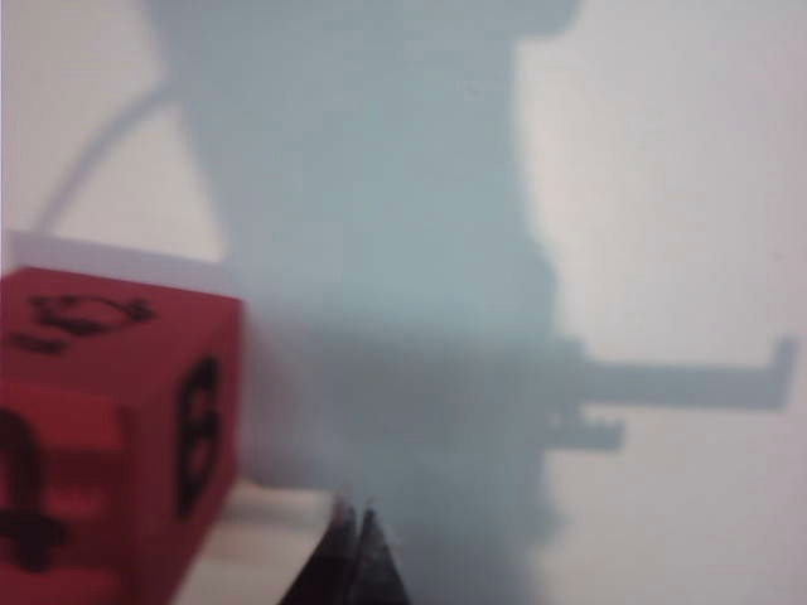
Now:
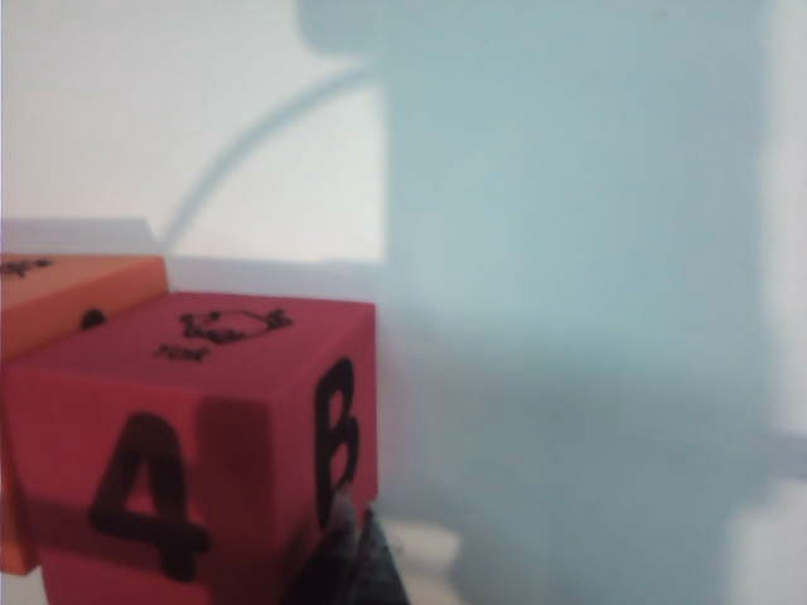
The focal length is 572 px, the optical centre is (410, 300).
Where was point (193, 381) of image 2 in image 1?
moved
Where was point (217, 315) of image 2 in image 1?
moved
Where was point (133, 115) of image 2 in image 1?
out of view
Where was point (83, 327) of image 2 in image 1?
out of view
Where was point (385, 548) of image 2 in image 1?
on the gripper
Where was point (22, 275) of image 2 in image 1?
out of view
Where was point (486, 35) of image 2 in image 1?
out of view
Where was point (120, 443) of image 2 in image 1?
out of view
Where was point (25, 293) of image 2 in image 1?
out of view
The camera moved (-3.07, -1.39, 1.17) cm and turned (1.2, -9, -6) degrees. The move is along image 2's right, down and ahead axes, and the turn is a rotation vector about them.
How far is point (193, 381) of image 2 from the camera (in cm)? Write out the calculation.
Match in image 1: it moved, so can't triangulate
Depth ≈ 9.2 cm
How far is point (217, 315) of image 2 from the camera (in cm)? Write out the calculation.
Match in image 1: it moved, so can't triangulate
Depth ≈ 12.3 cm
